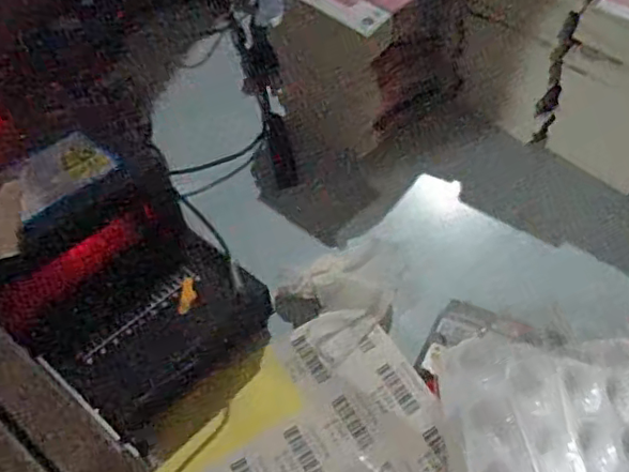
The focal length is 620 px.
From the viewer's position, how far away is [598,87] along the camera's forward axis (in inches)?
21.49

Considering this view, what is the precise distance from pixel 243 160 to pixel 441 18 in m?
0.23

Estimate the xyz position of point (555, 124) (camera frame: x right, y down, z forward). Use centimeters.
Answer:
(23.9, -11.2, 58.7)

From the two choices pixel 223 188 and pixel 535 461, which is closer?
pixel 535 461

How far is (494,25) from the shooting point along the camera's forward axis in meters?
0.58

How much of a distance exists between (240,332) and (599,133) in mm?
380

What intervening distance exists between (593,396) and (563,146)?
0.29 meters

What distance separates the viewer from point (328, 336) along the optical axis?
0.48m

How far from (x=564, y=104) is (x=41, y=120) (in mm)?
467

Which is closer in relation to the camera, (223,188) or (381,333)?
(381,333)

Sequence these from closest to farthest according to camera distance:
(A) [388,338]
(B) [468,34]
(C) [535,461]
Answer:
(C) [535,461], (A) [388,338], (B) [468,34]

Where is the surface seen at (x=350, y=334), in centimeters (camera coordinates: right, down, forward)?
(2.9, 7.7, 48.2)

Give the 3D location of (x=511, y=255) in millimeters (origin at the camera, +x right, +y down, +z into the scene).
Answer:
(175, 17, 527)

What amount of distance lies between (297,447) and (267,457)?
21 mm

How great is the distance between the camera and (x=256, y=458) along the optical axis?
43.7 centimetres

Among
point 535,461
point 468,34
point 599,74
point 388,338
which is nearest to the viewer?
point 535,461

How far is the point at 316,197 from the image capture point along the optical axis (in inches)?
23.39

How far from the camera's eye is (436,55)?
60.9cm

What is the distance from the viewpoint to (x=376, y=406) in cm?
44.3

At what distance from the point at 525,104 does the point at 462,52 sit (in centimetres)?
8.0

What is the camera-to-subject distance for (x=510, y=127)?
609mm

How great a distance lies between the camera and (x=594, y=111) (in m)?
0.56

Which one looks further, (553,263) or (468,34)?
(468,34)
